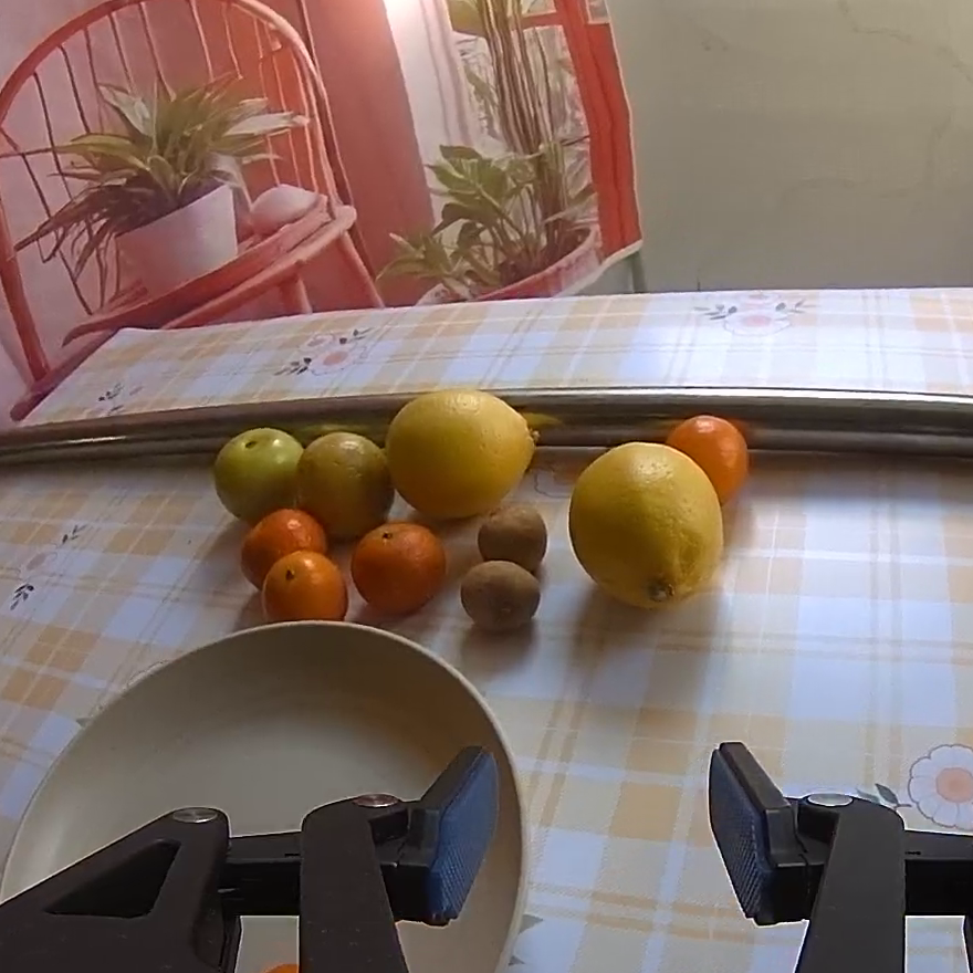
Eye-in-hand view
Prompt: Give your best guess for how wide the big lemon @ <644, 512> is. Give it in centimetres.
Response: 5.4 cm

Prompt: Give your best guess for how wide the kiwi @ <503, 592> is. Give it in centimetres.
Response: 3.0 cm

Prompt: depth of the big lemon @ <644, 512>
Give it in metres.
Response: 0.281 m

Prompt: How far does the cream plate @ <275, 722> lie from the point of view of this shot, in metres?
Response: 0.290 m

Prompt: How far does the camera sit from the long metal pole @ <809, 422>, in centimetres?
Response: 34.6 cm

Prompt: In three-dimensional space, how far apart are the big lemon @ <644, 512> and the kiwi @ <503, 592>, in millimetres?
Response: 62 mm

